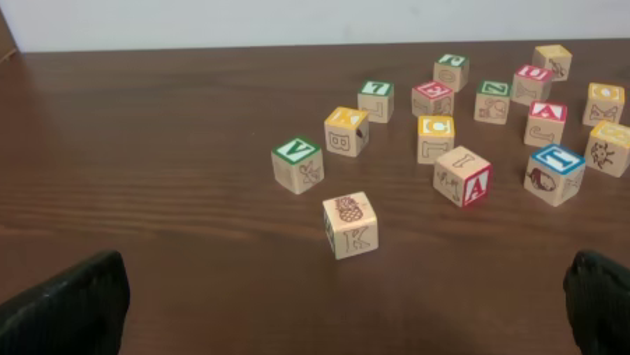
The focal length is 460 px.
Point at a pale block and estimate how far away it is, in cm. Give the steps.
Position in the image: (349, 224)
Edge pixels: (344, 196), (358, 254)
Span in the image = √((358 − 344)² + (254 − 196)²) = 60 px
Physical span ≈ 4.0 cm
Depth = focal length × physical span / span in the image = 460 × 4.0 / 60 = 30.7 cm
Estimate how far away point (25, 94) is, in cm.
55.4
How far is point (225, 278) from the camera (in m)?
0.30
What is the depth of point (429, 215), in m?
0.34
